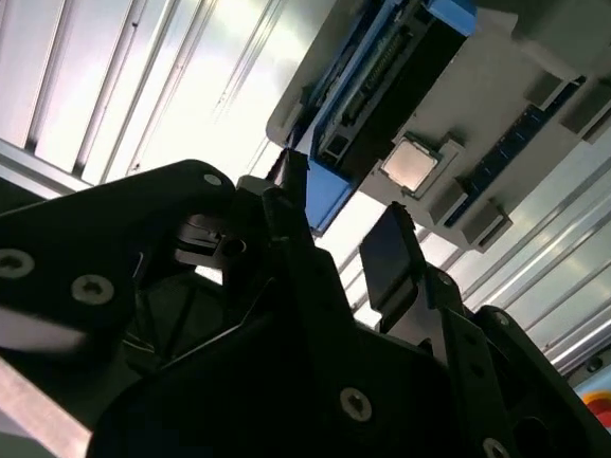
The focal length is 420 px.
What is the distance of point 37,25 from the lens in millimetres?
297

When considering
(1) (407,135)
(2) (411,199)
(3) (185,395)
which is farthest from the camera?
(2) (411,199)

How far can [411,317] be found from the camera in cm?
11.3

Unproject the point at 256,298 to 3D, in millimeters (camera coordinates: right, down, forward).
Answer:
(-11, 16, 96)

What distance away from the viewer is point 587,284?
1.275 feet

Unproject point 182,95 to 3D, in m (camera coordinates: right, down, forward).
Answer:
(-0.093, -0.101, 0.317)

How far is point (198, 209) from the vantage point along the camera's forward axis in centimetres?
9.8

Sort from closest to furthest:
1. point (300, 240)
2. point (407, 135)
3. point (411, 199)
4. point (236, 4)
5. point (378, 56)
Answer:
point (300, 240)
point (378, 56)
point (236, 4)
point (407, 135)
point (411, 199)

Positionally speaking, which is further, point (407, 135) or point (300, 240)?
point (407, 135)

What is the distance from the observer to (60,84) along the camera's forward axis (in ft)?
1.04

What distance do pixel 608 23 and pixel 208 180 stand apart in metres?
0.15

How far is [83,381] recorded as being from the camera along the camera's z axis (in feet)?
0.21

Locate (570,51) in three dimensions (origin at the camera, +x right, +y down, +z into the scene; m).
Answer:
(0.099, -0.066, 0.153)

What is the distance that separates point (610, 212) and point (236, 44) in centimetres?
33.3

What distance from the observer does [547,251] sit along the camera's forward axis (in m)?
0.37

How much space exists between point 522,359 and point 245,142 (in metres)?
0.27

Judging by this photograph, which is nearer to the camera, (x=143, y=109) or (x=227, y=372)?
(x=227, y=372)

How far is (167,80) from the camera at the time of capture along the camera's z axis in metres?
0.31

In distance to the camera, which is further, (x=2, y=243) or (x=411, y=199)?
(x=411, y=199)

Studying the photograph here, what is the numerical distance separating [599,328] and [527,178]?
8.07 inches

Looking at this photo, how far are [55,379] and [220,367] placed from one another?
0.078ft

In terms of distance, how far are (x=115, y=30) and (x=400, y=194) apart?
0.24 metres

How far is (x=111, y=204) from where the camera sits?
0.09m
